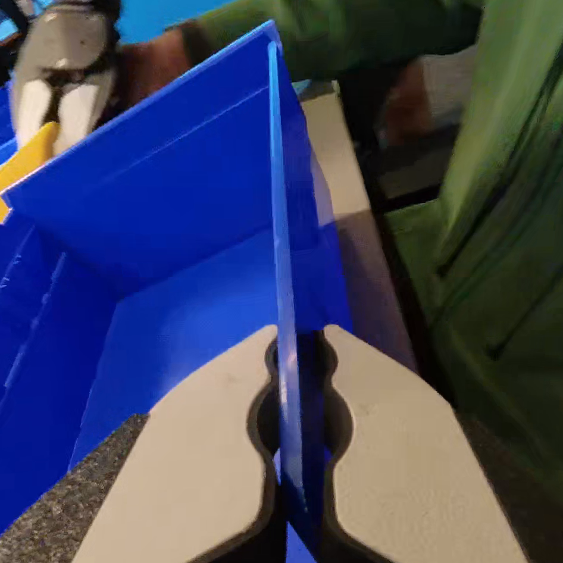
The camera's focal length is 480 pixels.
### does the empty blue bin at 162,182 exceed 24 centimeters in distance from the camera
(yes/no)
yes

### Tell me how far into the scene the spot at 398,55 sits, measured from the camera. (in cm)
46 centimeters, roughly.

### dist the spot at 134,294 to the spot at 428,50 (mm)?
Around 328 millimeters, point to point.

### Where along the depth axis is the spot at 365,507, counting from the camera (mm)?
It's roughly 69 millimeters from the lens.

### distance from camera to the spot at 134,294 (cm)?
It's about 37 centimeters away.

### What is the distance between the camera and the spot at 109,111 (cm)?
Around 42 centimeters.

